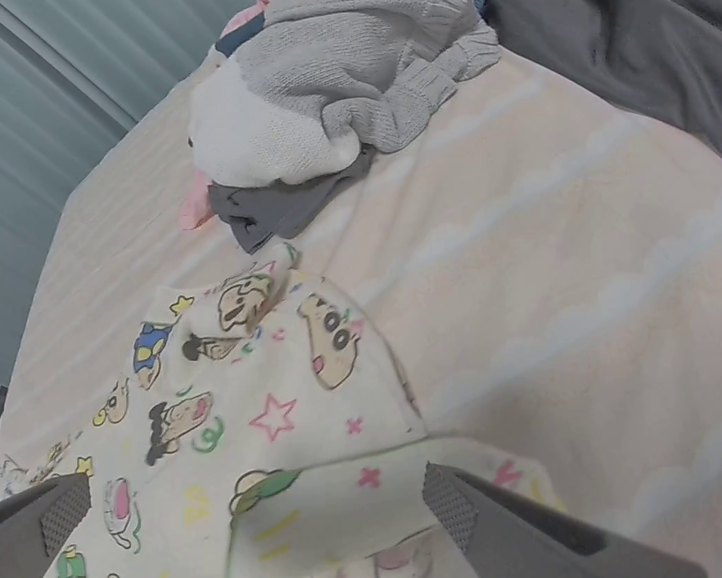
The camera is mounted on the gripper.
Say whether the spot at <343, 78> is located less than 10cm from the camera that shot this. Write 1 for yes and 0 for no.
0
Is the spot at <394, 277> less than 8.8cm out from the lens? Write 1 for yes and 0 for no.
0
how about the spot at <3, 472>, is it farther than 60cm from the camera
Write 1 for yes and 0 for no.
0
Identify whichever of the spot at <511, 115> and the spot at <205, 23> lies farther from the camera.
the spot at <205, 23>
